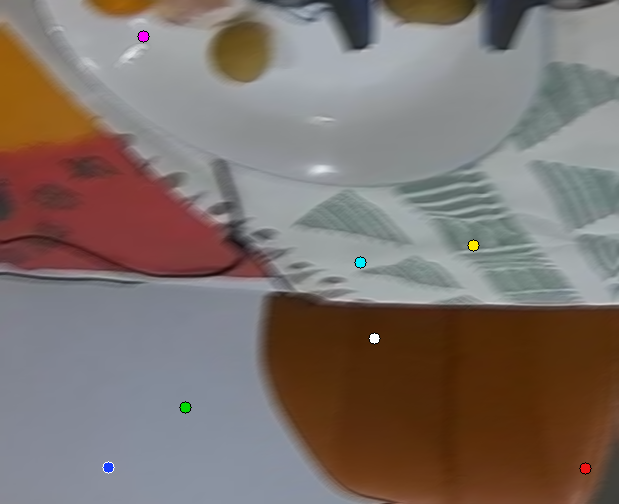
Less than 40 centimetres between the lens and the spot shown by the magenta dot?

yes

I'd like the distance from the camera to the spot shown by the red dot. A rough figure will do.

~65 centimetres

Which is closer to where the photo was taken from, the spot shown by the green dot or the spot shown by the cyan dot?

the spot shown by the cyan dot

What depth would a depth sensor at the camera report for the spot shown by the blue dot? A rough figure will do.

~102 centimetres

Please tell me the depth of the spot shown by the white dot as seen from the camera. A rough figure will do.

~86 centimetres

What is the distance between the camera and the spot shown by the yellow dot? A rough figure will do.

~43 centimetres

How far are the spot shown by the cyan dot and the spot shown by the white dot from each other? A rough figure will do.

~37 centimetres

